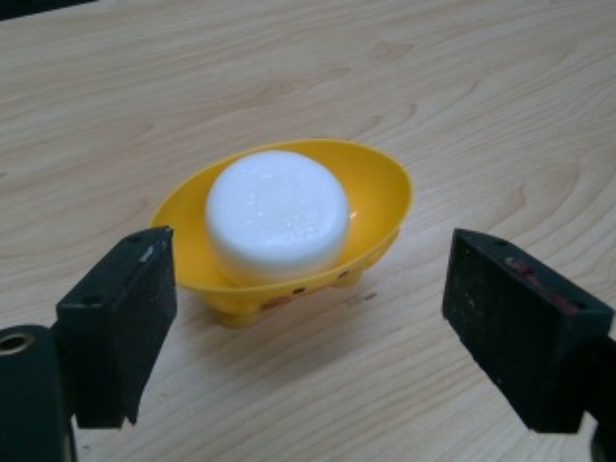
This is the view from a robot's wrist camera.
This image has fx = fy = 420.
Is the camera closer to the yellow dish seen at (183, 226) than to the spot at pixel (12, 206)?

yes

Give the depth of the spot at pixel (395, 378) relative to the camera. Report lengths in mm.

about 210 millimeters

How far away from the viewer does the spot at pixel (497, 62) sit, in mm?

about 368 millimeters

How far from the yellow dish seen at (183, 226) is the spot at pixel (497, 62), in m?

about 0.31 meters

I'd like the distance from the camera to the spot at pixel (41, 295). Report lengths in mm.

about 209 millimeters

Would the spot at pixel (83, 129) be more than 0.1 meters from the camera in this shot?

yes

